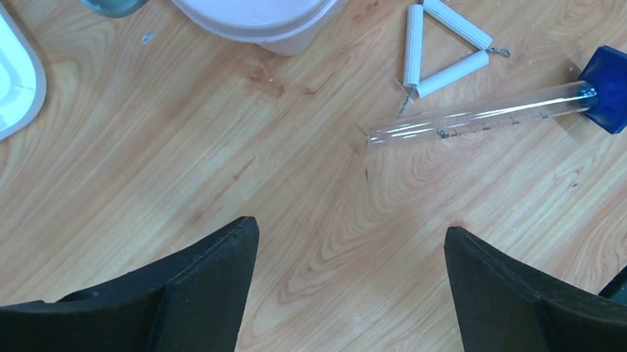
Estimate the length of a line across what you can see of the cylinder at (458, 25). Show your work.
Physical size ≈ 5.4 cm
Opposite edges: (423, 0), (489, 46)
Apparent size = sqrt((489 - 423)^2 + (46 - 0)^2) = 80 px
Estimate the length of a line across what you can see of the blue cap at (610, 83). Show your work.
Physical size ≈ 5.6 cm
Opposite edges: (604, 46), (618, 132)
Apparent size = sqrt((618 - 604)^2 + (132 - 46)^2) = 87 px
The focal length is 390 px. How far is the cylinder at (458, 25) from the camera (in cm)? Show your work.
Distance = focal length * physical size / apparent size = 390 * 5.4 / 80 = 26.3 cm
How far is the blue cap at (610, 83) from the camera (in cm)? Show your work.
Distance = focal length * physical size / apparent size = 390 * 5.6 / 87 = 25.1 cm
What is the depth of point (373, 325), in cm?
28.1
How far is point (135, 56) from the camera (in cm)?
25.5
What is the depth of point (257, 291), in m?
0.272
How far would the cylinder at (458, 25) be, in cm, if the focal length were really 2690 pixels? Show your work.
Distance = focal length * physical size / apparent size = 2690 * 5.4 / 80 = 181.6 cm
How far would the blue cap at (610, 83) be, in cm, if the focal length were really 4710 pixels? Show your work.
Distance = focal length * physical size / apparent size = 4710 * 5.6 / 87 = 303.2 cm
